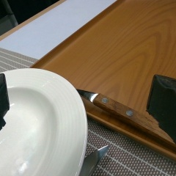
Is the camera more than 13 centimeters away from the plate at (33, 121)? yes
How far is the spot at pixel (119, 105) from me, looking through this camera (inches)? Its depth is about 6.5 inches.
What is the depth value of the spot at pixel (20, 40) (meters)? Somewhere near 0.388 meters.
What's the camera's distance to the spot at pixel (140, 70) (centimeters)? Roughly 21.9 centimeters.
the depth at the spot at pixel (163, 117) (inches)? It's roughly 3.5 inches from the lens.
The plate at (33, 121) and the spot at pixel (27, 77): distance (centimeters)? Looks like 6.1 centimeters.
